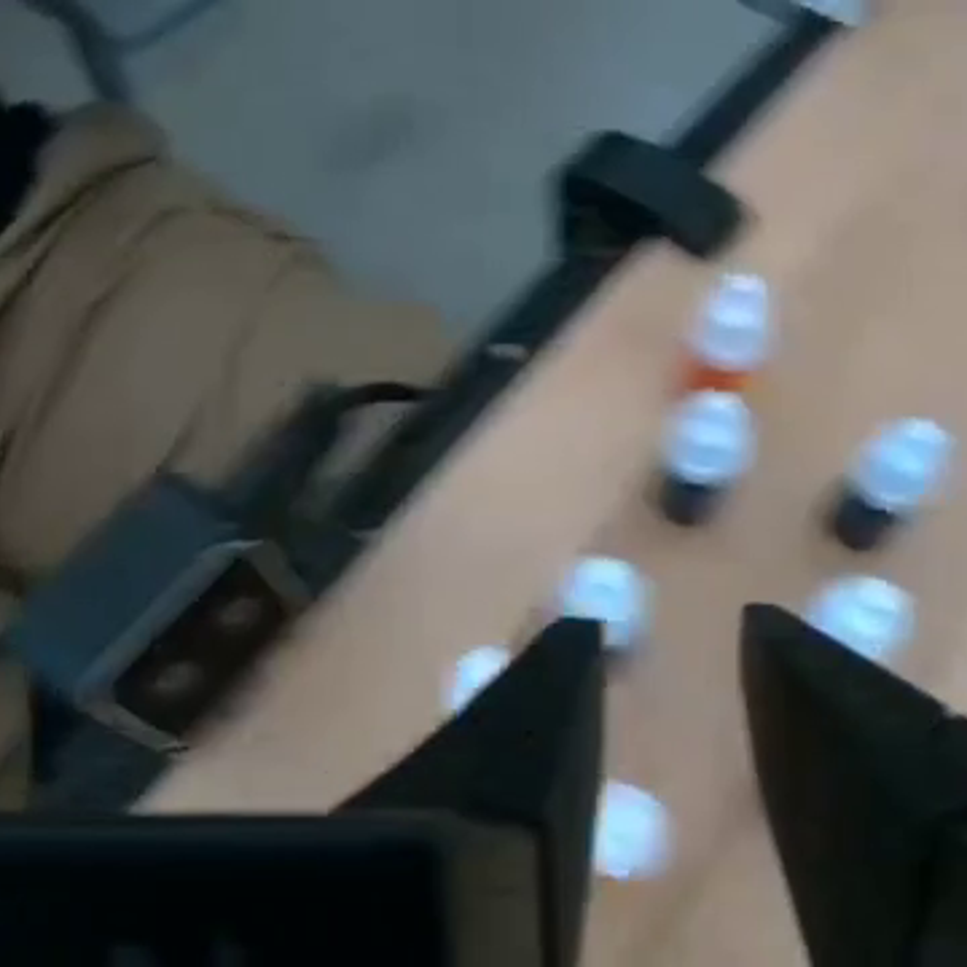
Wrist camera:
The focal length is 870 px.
Before I do anything, I need to know how wide the small bottle at 898,468 is. In centimetres, please. Format: JSON -> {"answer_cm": 1.8}
